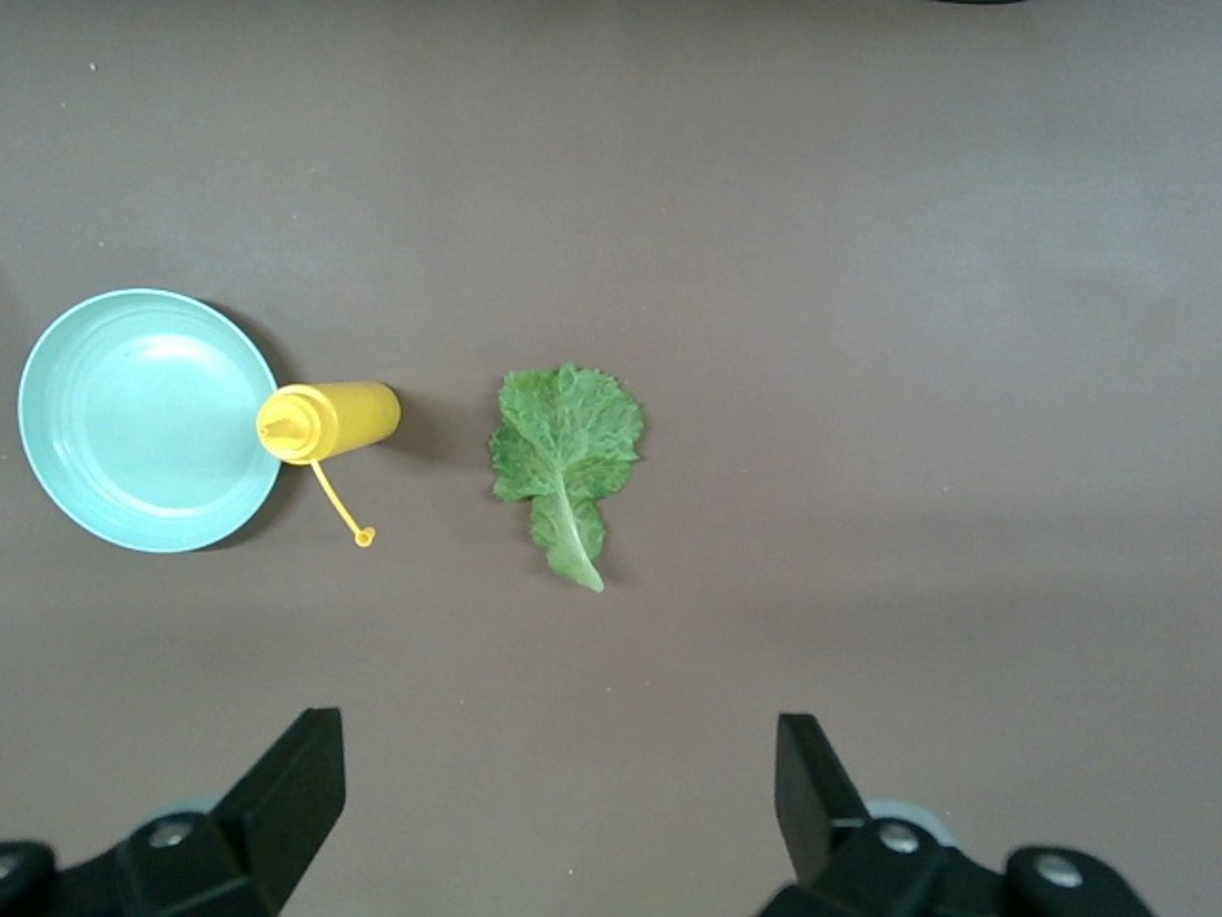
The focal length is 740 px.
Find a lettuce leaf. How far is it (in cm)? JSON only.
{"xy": [569, 428], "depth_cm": 55.9}
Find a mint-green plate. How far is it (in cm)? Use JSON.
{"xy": [146, 386], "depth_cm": 56.6}
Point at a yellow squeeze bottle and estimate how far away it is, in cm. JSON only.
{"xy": [308, 425], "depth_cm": 42.4}
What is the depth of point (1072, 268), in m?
0.557
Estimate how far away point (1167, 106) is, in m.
0.541
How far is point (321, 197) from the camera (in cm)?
55.1
